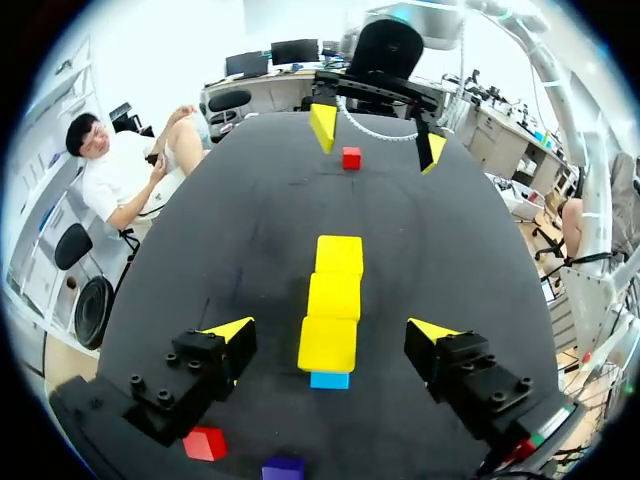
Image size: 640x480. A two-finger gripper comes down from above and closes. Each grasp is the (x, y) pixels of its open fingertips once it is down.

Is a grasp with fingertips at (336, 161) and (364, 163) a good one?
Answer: Yes

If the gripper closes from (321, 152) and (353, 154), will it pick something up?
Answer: No

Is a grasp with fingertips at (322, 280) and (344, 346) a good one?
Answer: No

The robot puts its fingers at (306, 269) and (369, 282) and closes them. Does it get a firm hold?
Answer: Yes

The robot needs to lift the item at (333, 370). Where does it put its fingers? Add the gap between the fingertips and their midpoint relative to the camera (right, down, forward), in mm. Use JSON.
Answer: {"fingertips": [[296, 307], [369, 315]], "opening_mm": 54, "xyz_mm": [2, 49, 148]}

